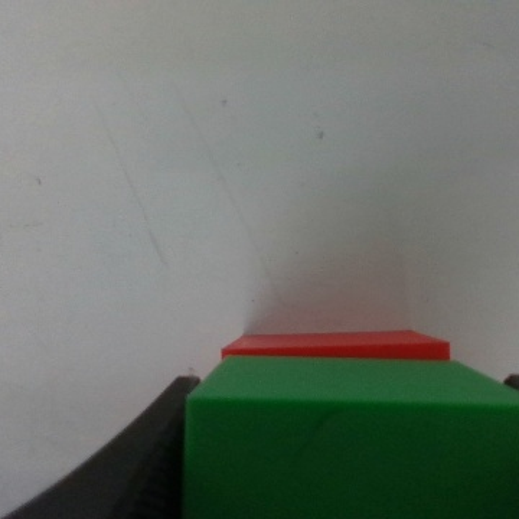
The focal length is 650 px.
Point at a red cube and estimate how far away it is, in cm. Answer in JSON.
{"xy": [338, 346], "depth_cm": 16.7}
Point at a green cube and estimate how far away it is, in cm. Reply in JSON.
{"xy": [365, 441], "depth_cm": 8.5}
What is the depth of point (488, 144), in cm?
18.2
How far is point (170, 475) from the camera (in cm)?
9.8
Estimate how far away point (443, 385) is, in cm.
10.6
